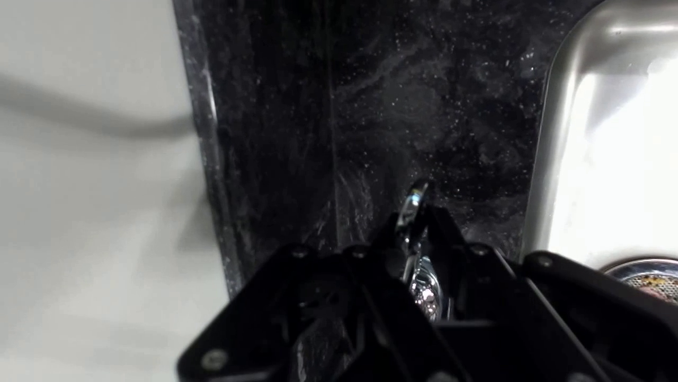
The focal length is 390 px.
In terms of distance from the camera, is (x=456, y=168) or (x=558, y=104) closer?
(x=456, y=168)

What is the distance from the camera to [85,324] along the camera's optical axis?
12.4 centimetres

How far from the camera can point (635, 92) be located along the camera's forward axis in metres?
0.288

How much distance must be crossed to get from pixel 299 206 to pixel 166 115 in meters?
0.097

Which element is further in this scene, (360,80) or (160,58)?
(360,80)

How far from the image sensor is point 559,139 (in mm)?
307

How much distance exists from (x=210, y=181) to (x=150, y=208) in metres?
0.030

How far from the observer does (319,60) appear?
224mm

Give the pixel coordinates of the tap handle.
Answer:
(411,206)

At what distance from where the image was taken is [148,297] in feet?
0.478

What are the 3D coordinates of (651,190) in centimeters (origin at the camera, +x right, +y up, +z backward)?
(25.0, 0.1, -31.5)

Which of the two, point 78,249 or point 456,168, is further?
point 456,168

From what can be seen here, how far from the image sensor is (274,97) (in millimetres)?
186

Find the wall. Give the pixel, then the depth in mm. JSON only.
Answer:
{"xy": [106, 239], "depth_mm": 127}

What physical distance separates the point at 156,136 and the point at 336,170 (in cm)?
13.7

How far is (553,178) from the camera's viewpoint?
320 millimetres

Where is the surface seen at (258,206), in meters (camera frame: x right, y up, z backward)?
(-0.040, -0.007, -0.186)

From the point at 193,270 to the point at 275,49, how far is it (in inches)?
4.19

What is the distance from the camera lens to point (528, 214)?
23.5 cm
